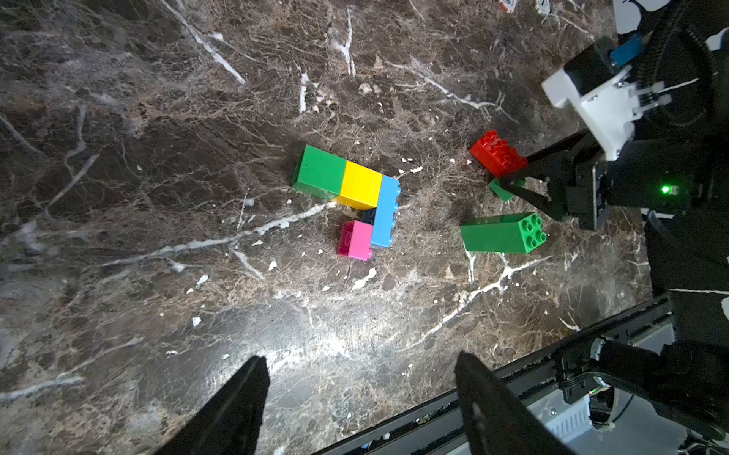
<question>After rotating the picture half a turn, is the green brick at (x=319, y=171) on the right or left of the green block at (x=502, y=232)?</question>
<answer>Right</answer>
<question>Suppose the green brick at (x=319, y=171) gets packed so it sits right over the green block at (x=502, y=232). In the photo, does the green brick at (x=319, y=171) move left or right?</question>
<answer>Right</answer>
